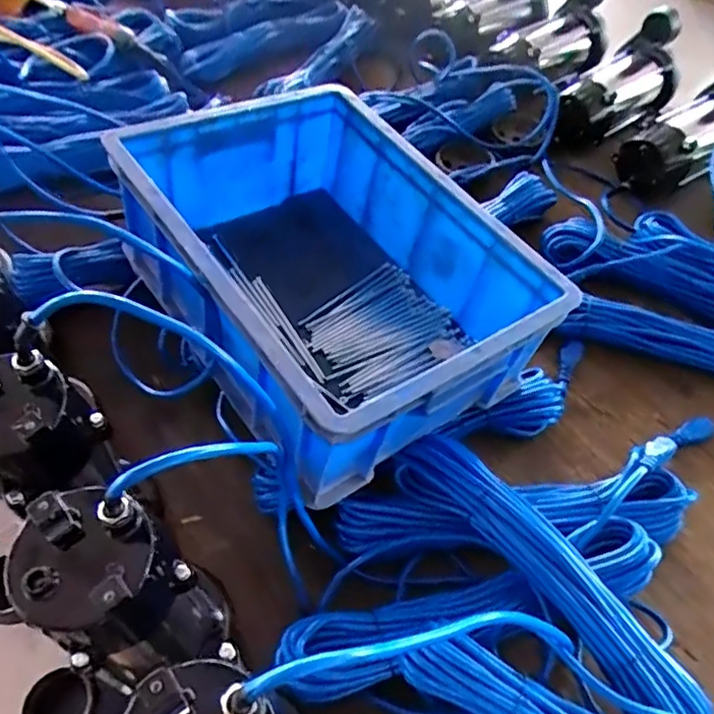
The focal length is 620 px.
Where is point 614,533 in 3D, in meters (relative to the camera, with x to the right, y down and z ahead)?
(0.243, 0.167, 0.586)

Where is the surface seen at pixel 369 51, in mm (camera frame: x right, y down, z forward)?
(25, -598, 1215)

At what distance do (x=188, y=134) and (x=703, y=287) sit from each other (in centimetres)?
66.4

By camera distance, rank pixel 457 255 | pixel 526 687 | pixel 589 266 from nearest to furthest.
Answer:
pixel 526 687 < pixel 457 255 < pixel 589 266

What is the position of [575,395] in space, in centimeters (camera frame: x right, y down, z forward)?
(27.1, 4.7, 77.0)

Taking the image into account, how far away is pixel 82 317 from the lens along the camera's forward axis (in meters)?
0.696

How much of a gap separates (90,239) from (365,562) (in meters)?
0.481

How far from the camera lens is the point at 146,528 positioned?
1.297 feet

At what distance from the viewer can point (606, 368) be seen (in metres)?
0.797

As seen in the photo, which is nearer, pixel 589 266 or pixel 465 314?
pixel 465 314

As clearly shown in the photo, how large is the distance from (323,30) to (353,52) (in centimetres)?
6.7

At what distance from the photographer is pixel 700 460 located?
71.9 cm

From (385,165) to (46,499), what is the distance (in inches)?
21.08

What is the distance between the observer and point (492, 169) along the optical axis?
0.948m

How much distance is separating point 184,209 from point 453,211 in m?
0.333

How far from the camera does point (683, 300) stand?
81.7 cm

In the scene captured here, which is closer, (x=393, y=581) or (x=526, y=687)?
(x=526, y=687)

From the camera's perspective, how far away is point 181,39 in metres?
1.128

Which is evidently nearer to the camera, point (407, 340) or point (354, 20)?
point (407, 340)

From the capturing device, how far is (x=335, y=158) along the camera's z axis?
0.796m

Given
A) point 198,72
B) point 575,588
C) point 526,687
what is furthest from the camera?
point 198,72

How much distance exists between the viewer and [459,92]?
3.504 ft

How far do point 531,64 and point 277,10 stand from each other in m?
0.549
